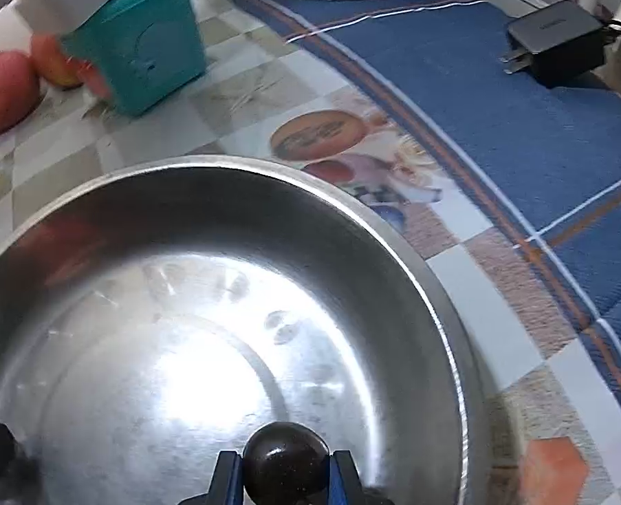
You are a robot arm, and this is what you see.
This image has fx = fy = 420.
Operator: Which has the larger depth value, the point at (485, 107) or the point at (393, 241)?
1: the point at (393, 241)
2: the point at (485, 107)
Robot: 2
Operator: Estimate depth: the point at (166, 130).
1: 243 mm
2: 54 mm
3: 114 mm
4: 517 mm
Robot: 1
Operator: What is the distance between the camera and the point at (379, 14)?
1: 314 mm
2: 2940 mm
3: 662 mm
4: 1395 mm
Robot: 1
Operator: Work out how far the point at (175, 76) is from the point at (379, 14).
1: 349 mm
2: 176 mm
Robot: 2
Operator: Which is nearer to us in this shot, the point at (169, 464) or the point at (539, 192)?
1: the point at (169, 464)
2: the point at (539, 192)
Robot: 1
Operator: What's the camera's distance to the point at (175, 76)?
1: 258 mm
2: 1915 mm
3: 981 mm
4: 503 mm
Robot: 1
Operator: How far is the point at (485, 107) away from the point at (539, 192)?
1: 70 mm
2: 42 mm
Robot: 1
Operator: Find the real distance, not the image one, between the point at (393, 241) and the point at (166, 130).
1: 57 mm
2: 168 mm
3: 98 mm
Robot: 2
